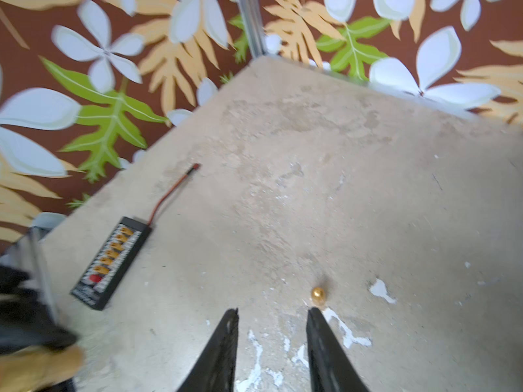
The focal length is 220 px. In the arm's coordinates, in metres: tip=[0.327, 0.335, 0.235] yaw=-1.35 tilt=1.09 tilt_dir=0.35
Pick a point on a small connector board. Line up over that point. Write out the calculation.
Small connector board: pixel (93, 290)
Going straight down, the gripper lands at: (310, 347)
Offset right in the picture ≈ -0.350 m
Offset up in the picture ≈ 0.071 m
Picture right, in the arm's axes = (cos(yaw), sin(yaw)) = (cos(-1.35), sin(-1.35)) = (0.219, -0.976)
Picture up, in the arm's axes = (-sin(yaw), cos(yaw)) = (0.976, 0.219)
Move = offset right × picture right + offset up × picture up = -0.350 × (0.219, -0.976) + 0.071 × (0.976, 0.219) = (-0.007, 0.357) m
Goal = tip + move = (0.327, 0.335) + (-0.007, 0.357) = (0.320, 0.692) m
Length of the move = √((-0.007)² + 0.357²) = 0.357 m
Lined up to begin with (within 0.02 m)? 0.357 ≥ 0.02, so no
